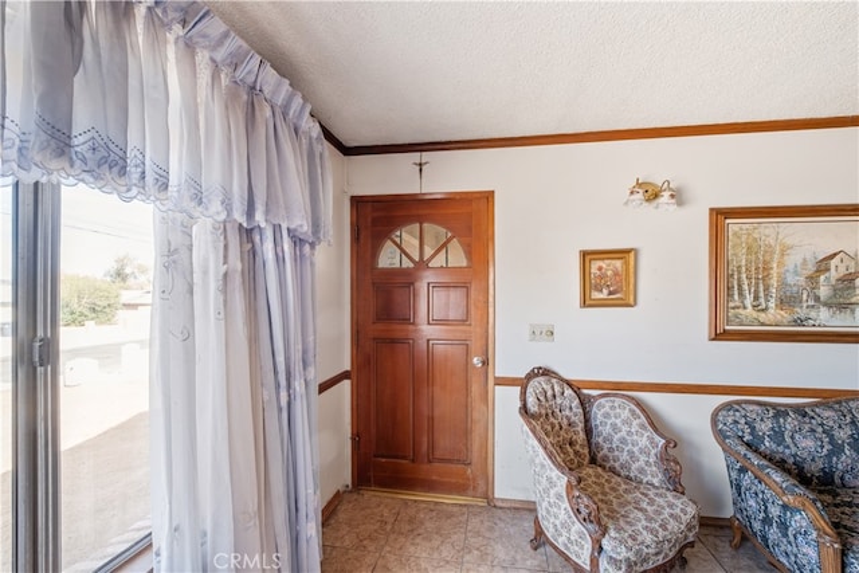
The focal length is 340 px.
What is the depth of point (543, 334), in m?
2.324
